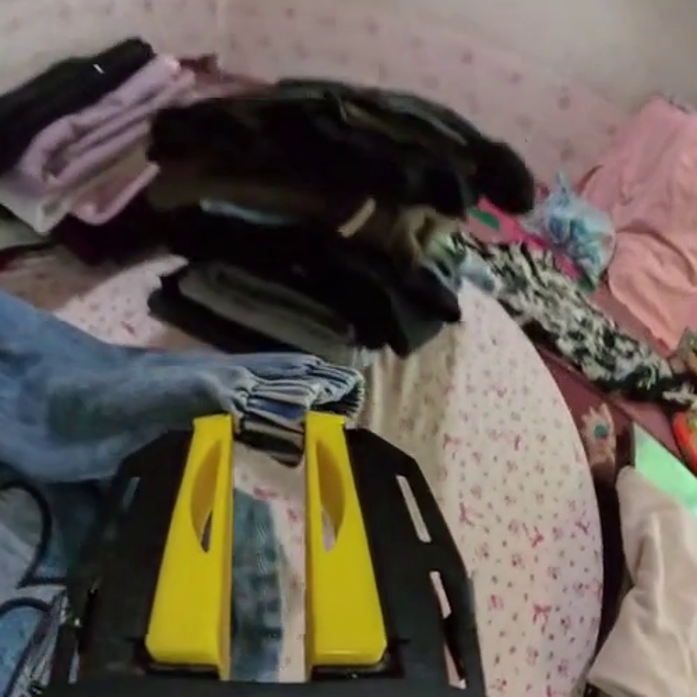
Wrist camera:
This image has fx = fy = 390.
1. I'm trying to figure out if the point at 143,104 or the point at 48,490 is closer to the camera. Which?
The point at 48,490
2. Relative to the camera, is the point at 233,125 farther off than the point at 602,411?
No
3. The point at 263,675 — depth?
22.5 centimeters
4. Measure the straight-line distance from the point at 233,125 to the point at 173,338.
28.9 centimeters
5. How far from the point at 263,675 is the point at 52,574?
20.4 centimeters
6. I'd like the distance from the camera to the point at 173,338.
47.4 centimeters
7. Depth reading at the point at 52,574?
22.8 centimeters
